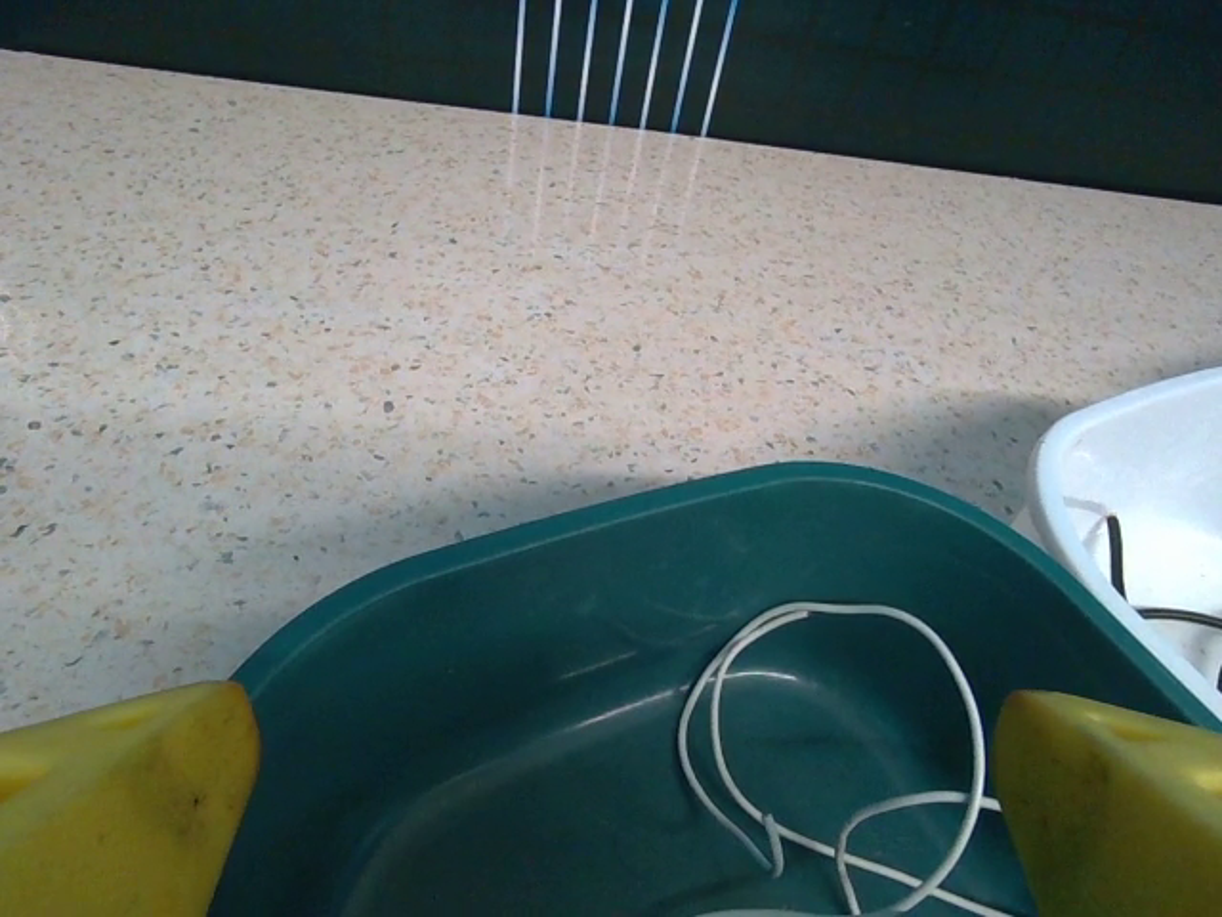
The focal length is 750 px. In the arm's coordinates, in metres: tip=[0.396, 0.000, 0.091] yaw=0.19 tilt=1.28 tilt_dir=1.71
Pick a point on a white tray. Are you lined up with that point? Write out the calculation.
White tray: at (1127, 430)
Where the gripper would land if lowered straight down: (555, 905)
Gap right in the image ≈ 0.146 m
Gap up in the image ≈ 0.111 m
Image right, in the arm's axes = (cos(yaw), sin(yaw)) = (cos(0.19), sin(0.19)) = (0.982, 0.189)
Image up, in the arm's axes = (-sin(yaw), cos(yaw)) = (-0.189, 0.982)
Move = gap right × image right + gap up × image up = 0.146 × (0.982, 0.189) + 0.111 × (-0.189, 0.982) = (0.122, 0.137) m
New position = tip + move = (0.396, 0.000) + (0.122, 0.137) = (0.518, 0.137) m
Distance to move = √(0.122² + 0.137²) = 0.183 m
Lined up (within 0.02 m)? 0.183 ≥ 0.02, so no
